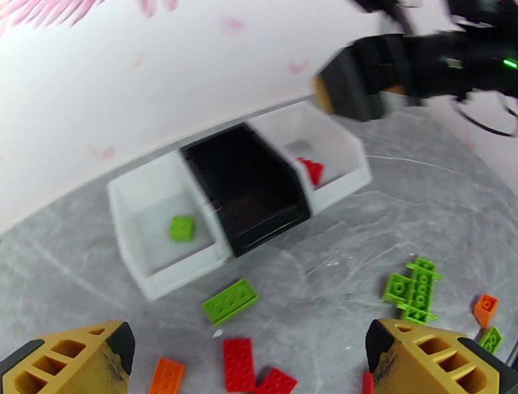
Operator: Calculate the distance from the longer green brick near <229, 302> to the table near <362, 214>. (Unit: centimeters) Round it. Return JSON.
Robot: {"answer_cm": 23}
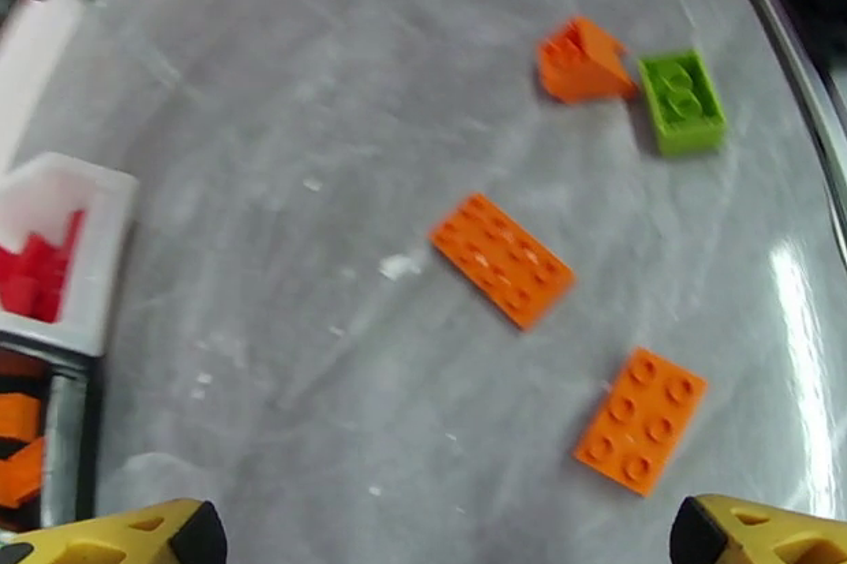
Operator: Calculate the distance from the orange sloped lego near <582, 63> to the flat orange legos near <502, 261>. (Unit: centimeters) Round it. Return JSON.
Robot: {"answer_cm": 10}
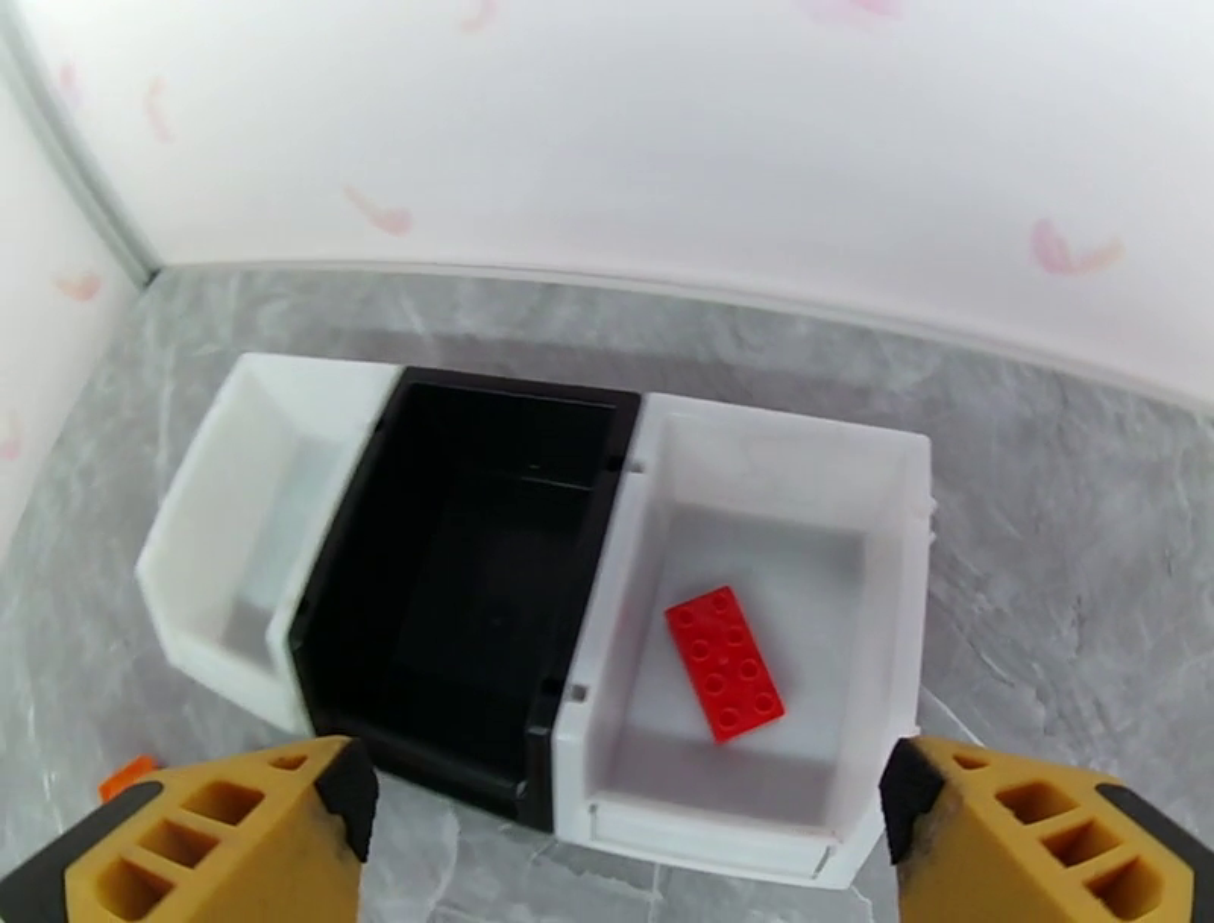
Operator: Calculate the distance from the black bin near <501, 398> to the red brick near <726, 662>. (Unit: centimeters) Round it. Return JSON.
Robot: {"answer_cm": 15}
